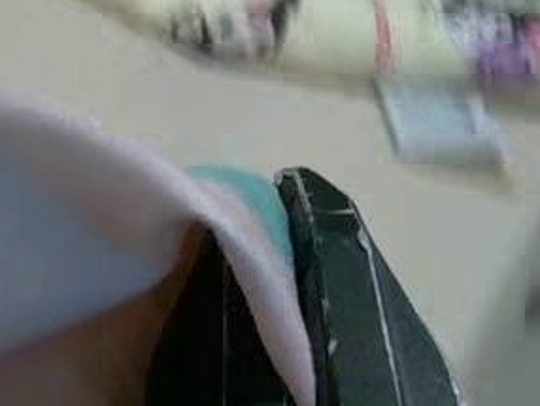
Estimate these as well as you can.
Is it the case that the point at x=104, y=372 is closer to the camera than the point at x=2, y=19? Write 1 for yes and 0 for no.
1
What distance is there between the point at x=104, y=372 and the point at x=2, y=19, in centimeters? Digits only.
85.5
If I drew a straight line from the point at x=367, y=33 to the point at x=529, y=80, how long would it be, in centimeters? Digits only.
21.7
